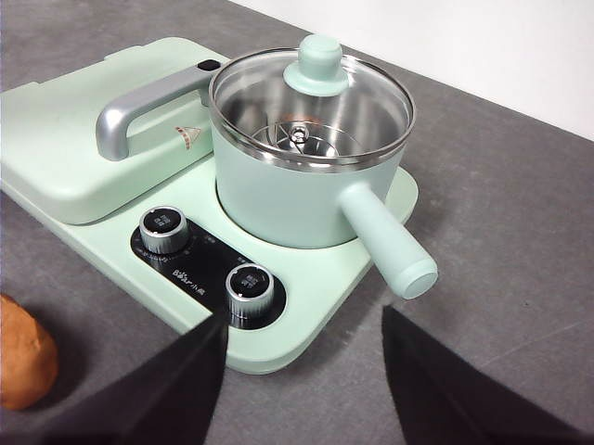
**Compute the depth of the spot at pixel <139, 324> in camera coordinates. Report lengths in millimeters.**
Depth: 335 millimeters.

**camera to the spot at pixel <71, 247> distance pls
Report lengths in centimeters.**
Its depth is about 33.7 centimeters.

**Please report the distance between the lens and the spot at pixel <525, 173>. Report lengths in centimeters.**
Roughly 53.1 centimeters.

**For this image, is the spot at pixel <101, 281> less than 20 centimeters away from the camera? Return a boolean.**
False

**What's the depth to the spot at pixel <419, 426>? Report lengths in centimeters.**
9.3 centimeters or so.

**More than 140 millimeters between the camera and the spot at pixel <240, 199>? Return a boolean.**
True

